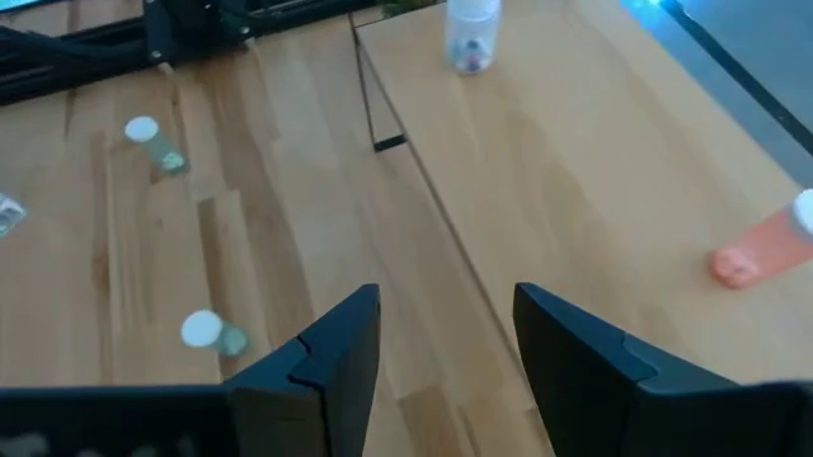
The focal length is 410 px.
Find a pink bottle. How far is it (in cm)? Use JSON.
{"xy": [759, 258], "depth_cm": 19.3}
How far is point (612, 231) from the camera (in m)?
0.230
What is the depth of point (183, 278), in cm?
38.2
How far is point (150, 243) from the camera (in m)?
0.398
